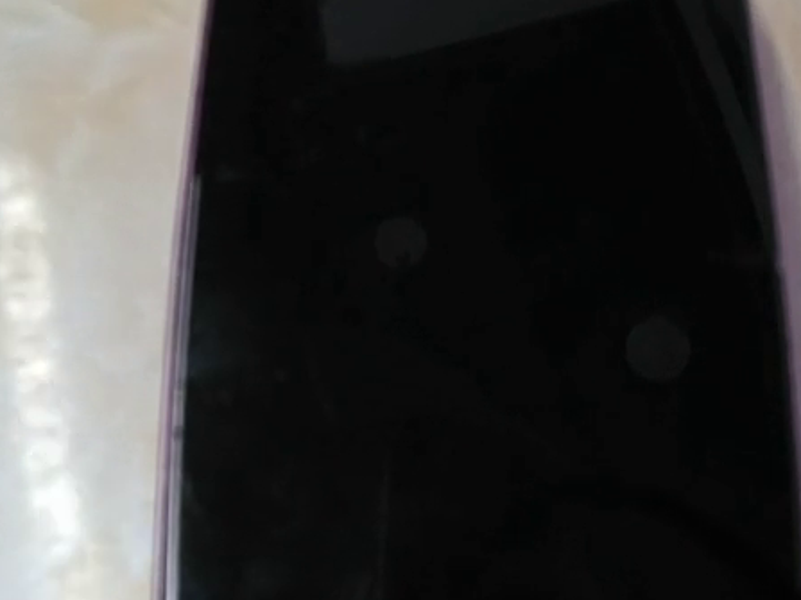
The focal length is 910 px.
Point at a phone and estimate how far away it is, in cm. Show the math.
Pixel: (479, 375)
Endpoints: (181, 257), (778, 257)
Size in pixels = 778 − 181 = 597 px
Actual size ≈ 6.9 cm
Distance = focal length × actual size ÷ size in pixels = 910 × 6.9 ÷ 597 = 10.5 cm
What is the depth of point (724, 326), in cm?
9.9
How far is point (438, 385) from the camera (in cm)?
9.7
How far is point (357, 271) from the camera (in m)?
0.101
